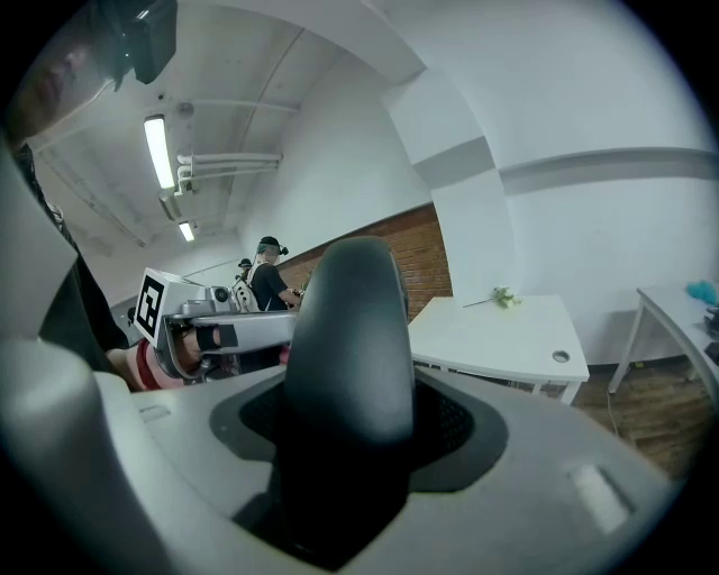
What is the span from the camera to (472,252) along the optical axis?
0.886 m

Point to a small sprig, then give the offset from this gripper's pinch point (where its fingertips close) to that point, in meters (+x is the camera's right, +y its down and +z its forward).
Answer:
(501, 298), offset (0.798, 0.027, 0.645)

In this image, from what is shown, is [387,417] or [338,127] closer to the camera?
[387,417]

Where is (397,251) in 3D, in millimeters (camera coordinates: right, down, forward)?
(365, -288, 1462)

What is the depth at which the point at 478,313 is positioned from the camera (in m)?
0.780

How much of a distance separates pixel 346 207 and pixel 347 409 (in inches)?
63.68

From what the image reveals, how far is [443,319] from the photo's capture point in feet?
2.836

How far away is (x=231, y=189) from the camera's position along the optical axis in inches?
100.06

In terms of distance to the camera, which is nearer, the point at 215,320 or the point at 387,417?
the point at 387,417

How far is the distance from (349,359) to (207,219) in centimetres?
516.0

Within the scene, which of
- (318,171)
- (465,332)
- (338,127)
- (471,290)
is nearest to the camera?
(465,332)

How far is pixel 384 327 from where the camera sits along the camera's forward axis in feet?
0.254

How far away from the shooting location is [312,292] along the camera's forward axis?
93 millimetres

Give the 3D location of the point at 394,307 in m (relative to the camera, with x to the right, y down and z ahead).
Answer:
(0.020, 0.012, 0.083)

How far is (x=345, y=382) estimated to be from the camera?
0.066m

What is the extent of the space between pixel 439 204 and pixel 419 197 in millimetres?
176

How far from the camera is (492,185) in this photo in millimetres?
680

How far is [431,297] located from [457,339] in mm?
752
